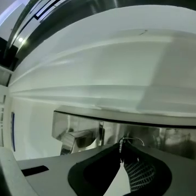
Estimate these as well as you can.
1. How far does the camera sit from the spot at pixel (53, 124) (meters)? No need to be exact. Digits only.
0.19
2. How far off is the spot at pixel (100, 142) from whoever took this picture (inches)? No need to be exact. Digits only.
5
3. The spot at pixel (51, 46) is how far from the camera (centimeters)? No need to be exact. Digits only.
25
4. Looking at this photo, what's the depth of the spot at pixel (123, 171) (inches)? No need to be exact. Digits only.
4
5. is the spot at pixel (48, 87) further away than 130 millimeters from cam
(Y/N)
Y
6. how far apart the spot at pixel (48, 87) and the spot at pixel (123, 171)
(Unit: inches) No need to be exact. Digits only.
9
